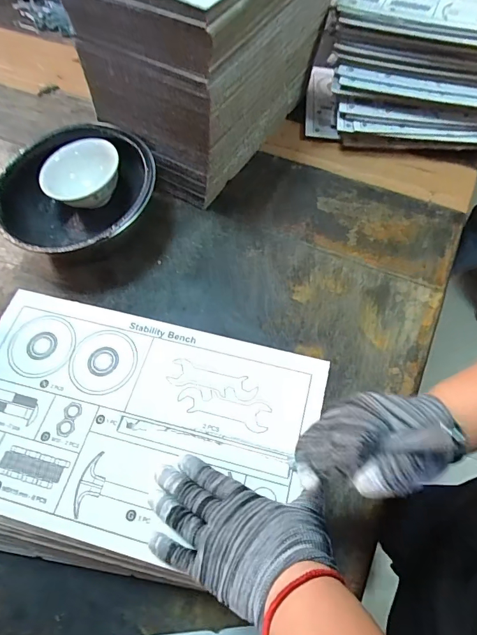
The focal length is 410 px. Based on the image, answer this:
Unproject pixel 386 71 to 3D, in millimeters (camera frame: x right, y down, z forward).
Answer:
(255, -424, 717)

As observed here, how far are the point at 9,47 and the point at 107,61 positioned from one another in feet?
2.04

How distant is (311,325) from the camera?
601mm

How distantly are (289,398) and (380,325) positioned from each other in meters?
0.25

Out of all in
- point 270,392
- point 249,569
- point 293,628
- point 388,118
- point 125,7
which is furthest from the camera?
point 388,118

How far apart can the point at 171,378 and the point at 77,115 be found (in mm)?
693

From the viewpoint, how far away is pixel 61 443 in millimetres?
398

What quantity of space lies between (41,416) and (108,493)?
0.11m

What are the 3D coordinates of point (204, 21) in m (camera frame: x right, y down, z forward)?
(-0.037, -0.323, 0.453)

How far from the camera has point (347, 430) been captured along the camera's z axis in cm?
29.3

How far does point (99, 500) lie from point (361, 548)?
11.50 inches

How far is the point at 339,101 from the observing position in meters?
0.74

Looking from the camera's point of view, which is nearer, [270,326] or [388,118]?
[270,326]

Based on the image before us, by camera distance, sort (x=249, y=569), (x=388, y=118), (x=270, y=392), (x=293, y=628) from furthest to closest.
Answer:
(x=388, y=118)
(x=270, y=392)
(x=249, y=569)
(x=293, y=628)

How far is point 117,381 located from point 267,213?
0.40 metres

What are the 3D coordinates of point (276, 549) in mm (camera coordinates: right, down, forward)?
(29, 177, 308)

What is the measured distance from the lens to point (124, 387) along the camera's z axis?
0.42 metres

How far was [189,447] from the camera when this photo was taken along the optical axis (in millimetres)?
396

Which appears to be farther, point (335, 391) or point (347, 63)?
point (347, 63)

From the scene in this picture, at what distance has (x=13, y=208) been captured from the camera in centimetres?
66.4

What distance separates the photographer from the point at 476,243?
3.962 feet

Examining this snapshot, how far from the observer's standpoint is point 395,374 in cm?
56.2
